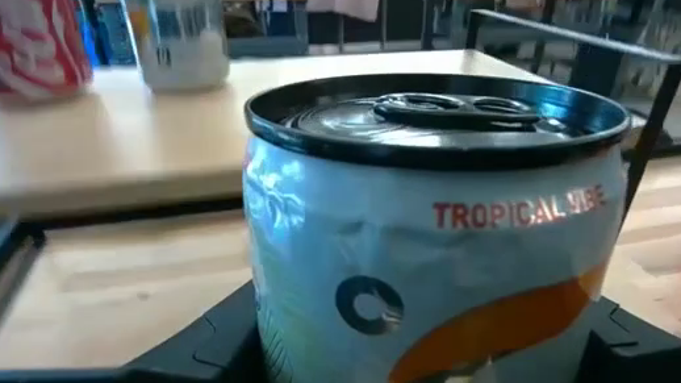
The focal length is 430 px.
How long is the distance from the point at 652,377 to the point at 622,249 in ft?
1.210

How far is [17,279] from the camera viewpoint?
1.099ft

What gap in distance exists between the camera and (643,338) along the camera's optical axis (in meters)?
0.068

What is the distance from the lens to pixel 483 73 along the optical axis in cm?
31.9

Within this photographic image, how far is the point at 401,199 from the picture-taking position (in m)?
0.051

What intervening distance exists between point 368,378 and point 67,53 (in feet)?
0.881

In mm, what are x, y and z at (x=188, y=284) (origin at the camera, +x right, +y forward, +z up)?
(-118, 331, -73)

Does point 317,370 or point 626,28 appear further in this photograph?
point 626,28

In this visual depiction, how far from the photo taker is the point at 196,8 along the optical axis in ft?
0.823

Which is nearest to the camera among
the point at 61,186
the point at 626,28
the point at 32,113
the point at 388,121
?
the point at 388,121

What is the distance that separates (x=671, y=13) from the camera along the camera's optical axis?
12.891 ft

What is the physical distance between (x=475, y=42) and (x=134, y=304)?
0.355m

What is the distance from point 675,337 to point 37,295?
1.262 feet

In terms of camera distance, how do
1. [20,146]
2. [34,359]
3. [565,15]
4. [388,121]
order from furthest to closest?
[565,15] → [34,359] → [20,146] → [388,121]

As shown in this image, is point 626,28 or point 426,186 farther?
point 626,28

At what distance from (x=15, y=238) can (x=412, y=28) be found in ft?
14.003

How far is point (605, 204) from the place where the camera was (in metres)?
0.057

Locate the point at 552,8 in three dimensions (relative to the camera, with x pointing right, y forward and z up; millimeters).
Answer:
(1747, 3498, 1501)

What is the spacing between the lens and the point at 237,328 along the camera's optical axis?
0.078m

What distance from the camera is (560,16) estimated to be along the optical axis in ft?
11.629

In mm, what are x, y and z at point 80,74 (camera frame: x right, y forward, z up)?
(-155, 259, 70)

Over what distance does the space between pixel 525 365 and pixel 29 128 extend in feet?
0.822
